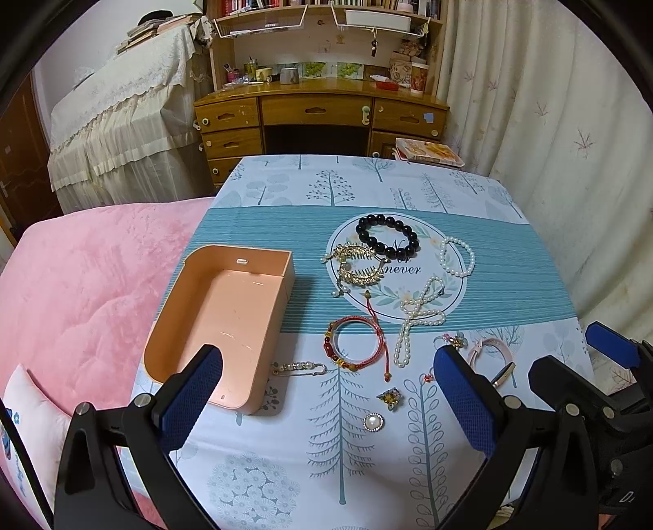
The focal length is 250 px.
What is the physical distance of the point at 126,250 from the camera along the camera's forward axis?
52.2cm

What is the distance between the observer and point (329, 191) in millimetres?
440

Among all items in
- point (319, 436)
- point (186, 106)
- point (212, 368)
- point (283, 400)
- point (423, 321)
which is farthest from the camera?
point (186, 106)

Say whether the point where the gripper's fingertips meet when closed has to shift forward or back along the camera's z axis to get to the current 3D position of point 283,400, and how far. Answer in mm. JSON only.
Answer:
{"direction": "forward", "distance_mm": 94}

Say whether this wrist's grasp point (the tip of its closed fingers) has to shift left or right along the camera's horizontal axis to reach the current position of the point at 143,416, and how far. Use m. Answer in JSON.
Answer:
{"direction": "left", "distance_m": 0.058}

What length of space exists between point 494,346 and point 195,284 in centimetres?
38.6

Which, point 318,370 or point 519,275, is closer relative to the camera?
point 318,370

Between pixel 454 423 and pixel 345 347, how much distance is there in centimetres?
14.8

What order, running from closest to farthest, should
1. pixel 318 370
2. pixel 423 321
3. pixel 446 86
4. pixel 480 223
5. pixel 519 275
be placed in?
1. pixel 318 370
2. pixel 423 321
3. pixel 519 275
4. pixel 480 223
5. pixel 446 86

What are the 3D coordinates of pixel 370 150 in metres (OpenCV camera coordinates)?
(0.212, -0.592, 1.056)

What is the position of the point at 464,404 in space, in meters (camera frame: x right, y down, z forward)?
(0.053, 0.049, 0.076)

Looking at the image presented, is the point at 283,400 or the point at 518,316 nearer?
the point at 283,400

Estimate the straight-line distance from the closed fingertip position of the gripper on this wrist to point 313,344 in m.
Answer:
0.139

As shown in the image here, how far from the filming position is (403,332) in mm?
267

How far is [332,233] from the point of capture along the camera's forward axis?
1.210 feet

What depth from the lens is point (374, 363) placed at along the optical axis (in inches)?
9.79

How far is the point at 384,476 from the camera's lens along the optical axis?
0.175m

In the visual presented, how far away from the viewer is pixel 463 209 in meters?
0.422

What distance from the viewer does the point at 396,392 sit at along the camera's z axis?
8.63 inches

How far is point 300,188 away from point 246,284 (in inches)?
8.99

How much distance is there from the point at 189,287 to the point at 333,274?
0.185m

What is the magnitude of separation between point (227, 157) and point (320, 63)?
0.819 meters

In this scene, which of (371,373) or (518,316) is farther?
(518,316)

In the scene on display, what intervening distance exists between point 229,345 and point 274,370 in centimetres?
5.9

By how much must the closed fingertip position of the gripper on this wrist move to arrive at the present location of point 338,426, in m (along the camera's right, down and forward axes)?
(0.013, 0.108, 0.078)

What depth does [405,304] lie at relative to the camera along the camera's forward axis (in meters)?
0.293

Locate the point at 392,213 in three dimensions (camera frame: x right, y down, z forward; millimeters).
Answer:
(112, -105, 401)
